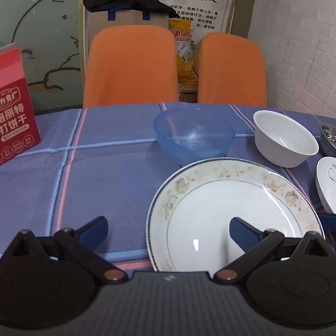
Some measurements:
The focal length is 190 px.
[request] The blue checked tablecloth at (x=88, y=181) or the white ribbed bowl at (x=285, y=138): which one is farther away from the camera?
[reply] white ribbed bowl
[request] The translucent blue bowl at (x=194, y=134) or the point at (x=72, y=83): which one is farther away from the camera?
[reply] point at (x=72, y=83)
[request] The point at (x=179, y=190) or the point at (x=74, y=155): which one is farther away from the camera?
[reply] point at (x=74, y=155)
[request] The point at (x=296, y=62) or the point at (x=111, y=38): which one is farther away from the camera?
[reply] point at (x=296, y=62)
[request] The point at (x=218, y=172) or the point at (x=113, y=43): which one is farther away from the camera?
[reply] point at (x=113, y=43)
